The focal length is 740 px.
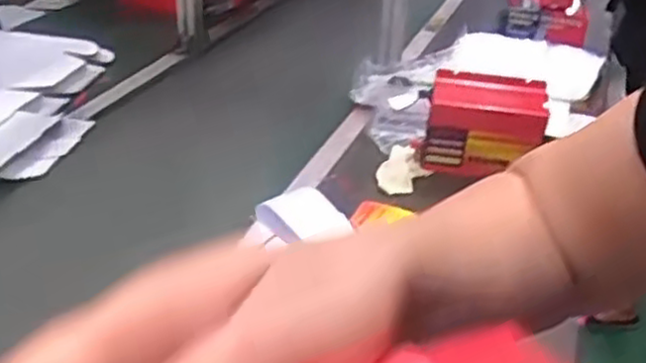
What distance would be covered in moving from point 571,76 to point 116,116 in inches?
35.96

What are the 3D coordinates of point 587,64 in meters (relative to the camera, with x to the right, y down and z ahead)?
(0.549, -0.243, 1.544)

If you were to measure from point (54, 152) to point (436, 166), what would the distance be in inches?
22.71

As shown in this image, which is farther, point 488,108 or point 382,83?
point 382,83

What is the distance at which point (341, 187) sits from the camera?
1.092 meters

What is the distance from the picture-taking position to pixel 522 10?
1.630 meters

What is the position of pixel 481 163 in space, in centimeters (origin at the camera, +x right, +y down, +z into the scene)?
(23.4, -2.6, 109.6)

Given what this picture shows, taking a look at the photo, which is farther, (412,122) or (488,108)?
(412,122)

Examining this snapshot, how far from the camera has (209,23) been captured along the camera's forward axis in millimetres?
1651

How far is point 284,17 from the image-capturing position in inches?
73.59

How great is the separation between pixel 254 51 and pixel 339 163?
635mm

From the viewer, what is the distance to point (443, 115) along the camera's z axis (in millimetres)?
1061

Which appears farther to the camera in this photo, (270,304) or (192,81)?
(192,81)

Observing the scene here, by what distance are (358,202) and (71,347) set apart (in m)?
0.893

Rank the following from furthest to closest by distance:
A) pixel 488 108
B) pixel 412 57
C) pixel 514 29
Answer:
pixel 514 29 > pixel 412 57 > pixel 488 108

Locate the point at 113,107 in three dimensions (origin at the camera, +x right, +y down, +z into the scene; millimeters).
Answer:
(-366, -130, 1286)

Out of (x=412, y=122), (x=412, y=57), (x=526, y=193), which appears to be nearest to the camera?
(x=526, y=193)

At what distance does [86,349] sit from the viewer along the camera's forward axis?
0.172 metres

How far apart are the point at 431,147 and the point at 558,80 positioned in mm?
557

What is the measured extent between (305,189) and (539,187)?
0.682 metres

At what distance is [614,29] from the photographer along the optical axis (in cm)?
165.9

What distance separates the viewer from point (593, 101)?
133.4 cm

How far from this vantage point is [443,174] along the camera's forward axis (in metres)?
1.108
